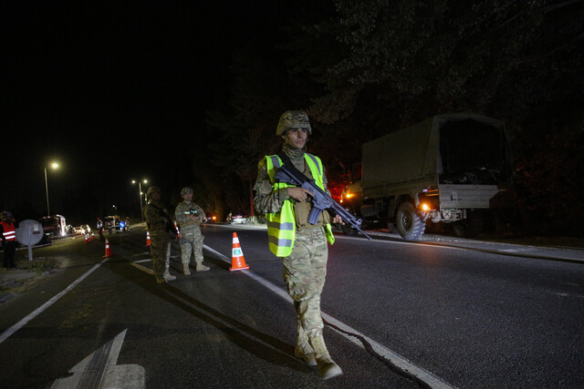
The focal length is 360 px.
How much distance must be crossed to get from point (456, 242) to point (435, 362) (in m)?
7.81

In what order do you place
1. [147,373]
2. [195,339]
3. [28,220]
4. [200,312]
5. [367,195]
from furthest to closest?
1. [367,195]
2. [28,220]
3. [200,312]
4. [195,339]
5. [147,373]

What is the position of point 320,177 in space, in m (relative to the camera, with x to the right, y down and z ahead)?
(0.27, -0.16, 3.30)

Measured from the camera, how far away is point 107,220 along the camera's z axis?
34312 millimetres

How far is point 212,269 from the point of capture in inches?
327

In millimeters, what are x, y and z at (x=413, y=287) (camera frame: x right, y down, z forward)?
(1816, 1388, 5297)

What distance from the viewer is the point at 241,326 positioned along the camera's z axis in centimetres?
412

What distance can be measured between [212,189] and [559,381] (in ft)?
201

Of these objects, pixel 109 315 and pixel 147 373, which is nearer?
pixel 147 373

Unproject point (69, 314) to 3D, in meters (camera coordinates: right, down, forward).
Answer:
(-3.28, 1.78, 5.24)

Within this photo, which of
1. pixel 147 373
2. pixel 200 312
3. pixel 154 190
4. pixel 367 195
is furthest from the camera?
pixel 367 195

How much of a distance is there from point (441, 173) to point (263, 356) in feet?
28.0

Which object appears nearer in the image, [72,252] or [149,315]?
[149,315]

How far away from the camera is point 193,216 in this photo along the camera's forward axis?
8.01 m

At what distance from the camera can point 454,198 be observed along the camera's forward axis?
10.0 metres

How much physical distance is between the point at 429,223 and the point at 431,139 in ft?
18.2

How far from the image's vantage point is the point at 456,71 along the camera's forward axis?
33.3 feet

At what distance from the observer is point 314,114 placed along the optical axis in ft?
54.0

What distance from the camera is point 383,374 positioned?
2766mm

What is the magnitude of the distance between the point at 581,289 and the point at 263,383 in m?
4.55

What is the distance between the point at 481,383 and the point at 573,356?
962 mm

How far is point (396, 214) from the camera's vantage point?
12.0 meters

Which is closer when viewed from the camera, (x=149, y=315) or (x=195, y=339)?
(x=195, y=339)
